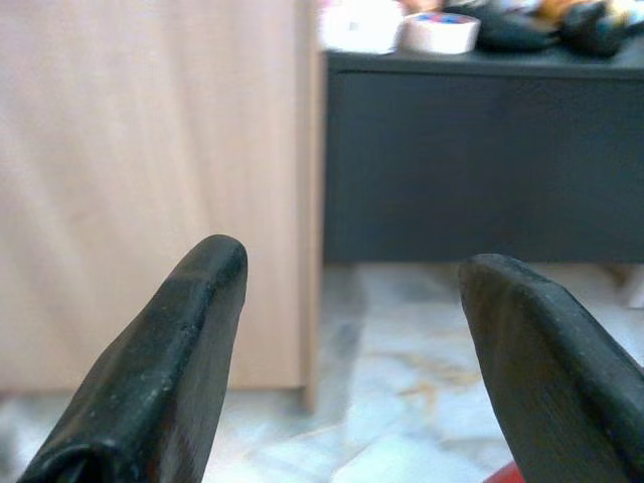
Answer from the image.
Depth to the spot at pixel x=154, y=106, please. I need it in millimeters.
366 millimeters
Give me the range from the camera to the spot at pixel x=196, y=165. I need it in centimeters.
40.6 centimeters
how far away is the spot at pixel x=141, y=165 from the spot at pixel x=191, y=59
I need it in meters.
0.121 meters
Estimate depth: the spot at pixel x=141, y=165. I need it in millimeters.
404 millimeters
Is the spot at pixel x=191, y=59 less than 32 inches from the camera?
yes
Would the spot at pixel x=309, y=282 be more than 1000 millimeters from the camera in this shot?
no
